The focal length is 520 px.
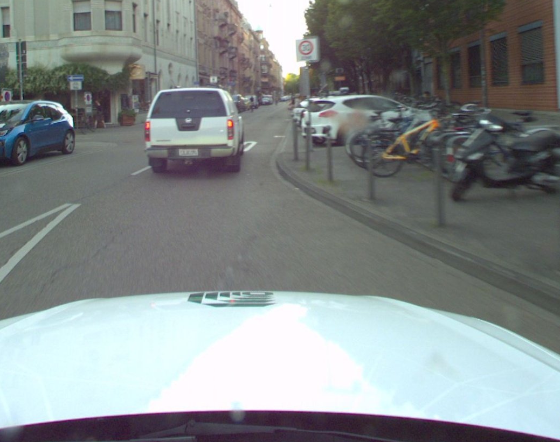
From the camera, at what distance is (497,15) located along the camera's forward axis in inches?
802

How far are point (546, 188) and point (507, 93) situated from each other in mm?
20235

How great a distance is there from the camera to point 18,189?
890cm

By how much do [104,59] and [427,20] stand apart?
17116 mm

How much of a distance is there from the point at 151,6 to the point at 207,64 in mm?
18866

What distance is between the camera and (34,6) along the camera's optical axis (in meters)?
27.1

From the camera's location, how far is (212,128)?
31.5ft

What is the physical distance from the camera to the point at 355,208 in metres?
6.88

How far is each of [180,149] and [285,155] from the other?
3810 mm

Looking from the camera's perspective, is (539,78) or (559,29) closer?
(559,29)

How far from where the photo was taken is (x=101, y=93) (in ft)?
92.6

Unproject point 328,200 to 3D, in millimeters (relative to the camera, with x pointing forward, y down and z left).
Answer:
(7642, -320, -630)

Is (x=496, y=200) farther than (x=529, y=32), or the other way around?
(x=529, y=32)

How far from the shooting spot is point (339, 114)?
1508 centimetres

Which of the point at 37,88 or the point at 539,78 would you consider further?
the point at 37,88

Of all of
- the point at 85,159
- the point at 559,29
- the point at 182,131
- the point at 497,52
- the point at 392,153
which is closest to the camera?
the point at 392,153

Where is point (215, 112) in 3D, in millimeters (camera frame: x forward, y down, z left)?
(9554, -1973, 1249)

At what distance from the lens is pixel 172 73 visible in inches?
1597

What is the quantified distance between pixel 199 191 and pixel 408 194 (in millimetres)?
3263

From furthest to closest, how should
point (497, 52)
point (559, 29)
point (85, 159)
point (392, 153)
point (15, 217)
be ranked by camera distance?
1. point (497, 52)
2. point (559, 29)
3. point (85, 159)
4. point (392, 153)
5. point (15, 217)

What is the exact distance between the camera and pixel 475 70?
2971cm

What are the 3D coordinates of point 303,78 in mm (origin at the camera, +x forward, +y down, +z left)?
(69849, -19083, -2843)

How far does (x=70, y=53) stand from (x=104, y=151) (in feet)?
49.0
